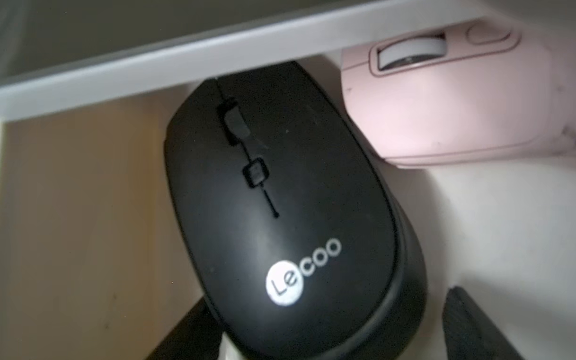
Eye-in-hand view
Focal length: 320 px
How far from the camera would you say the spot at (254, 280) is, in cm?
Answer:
Looks like 9.1 cm.
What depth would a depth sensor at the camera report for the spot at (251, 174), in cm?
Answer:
The camera is 9.5 cm from the spot at (251, 174).
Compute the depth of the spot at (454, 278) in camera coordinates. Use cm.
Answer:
Looks like 10.4 cm.
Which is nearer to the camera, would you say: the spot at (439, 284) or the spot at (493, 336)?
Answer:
The spot at (493, 336) is closer to the camera.
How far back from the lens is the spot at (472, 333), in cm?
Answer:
It's about 7.7 cm away.
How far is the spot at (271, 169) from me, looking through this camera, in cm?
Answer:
9.4 cm, roughly.
